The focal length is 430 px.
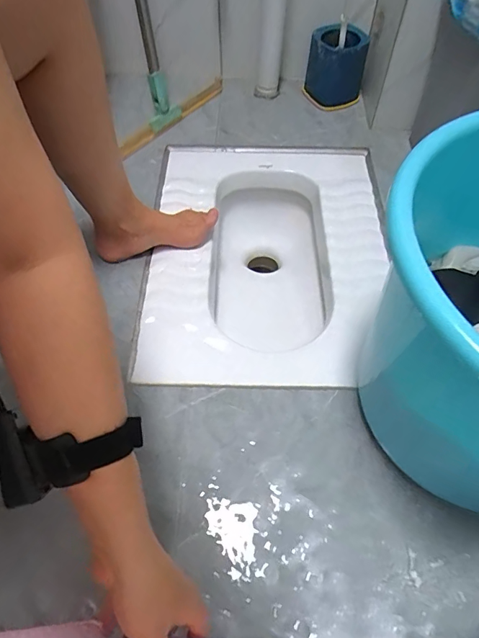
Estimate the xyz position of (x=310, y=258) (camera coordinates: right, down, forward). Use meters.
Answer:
(0.147, -0.124, 0.877)

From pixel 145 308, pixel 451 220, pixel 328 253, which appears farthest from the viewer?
pixel 328 253

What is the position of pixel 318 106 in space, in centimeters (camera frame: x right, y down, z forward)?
(18.0, -48.2, 96.0)

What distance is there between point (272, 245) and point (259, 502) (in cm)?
58.3

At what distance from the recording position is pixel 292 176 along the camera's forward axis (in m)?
0.878

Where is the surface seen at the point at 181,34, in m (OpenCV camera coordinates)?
(-0.128, -0.623, 0.920)

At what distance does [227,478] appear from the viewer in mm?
531

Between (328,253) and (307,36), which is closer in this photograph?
(328,253)

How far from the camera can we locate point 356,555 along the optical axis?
18.96 inches

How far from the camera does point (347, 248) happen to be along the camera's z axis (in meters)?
0.750

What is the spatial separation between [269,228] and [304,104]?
315 millimetres

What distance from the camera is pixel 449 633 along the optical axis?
1.475 ft

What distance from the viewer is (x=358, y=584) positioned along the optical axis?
46.9 centimetres

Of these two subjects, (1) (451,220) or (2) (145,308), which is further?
(2) (145,308)

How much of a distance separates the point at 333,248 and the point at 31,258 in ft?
1.943

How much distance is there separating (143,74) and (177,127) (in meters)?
0.156

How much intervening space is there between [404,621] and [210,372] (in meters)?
0.363

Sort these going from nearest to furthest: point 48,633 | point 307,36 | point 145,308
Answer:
point 48,633
point 145,308
point 307,36

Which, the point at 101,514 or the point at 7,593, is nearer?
the point at 101,514

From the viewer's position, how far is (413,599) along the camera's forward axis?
0.463 m

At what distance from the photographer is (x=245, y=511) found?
1.675 ft

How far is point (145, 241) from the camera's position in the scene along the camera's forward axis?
27.67 inches

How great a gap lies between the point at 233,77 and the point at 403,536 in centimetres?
99.4
